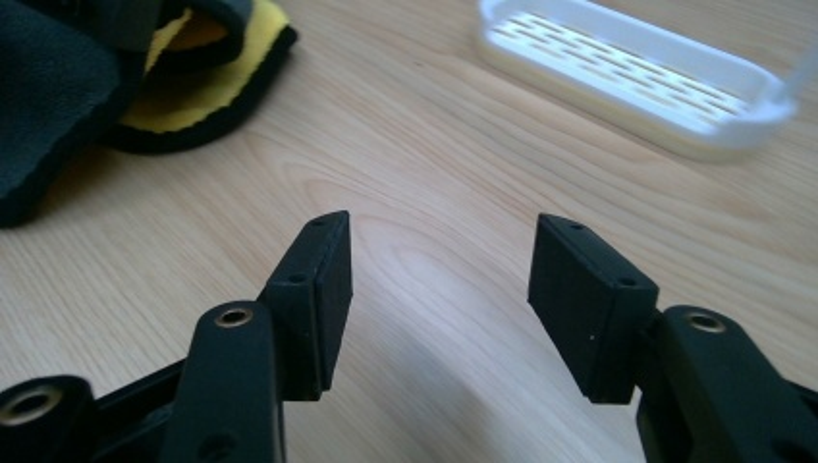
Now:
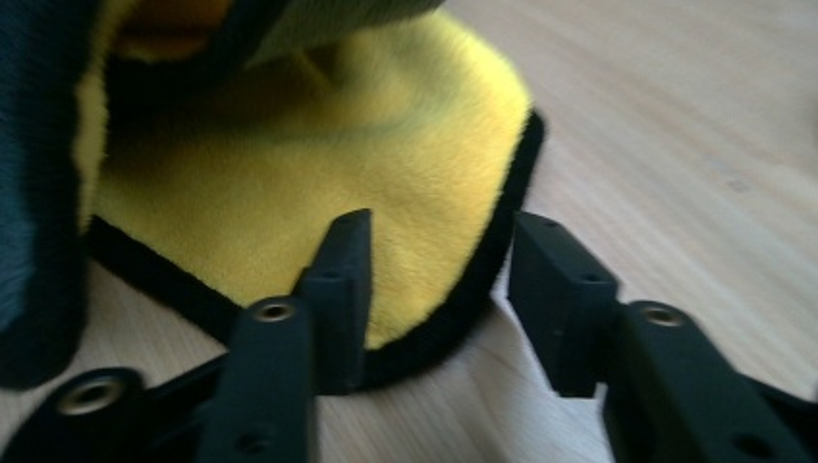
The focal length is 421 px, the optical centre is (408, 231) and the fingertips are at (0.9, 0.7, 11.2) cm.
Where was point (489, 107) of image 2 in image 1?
[253, 20]
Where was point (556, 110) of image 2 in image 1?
[309, 32]
